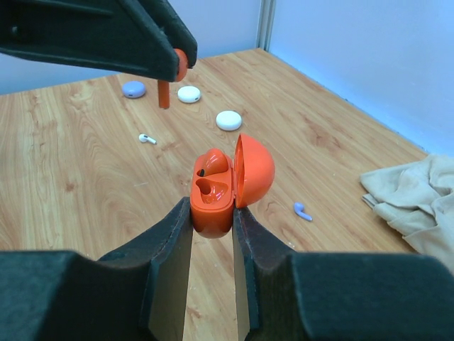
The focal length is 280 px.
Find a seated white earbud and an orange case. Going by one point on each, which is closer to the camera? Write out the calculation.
Seated white earbud: at (144, 138), depth ~ 49.1 cm
Orange case: at (238, 184), depth ~ 12.7 cm
Comparison: 12.7 < 49.1
Answer: orange case
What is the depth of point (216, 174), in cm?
14.1
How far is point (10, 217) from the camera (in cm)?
36.9
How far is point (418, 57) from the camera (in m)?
0.504
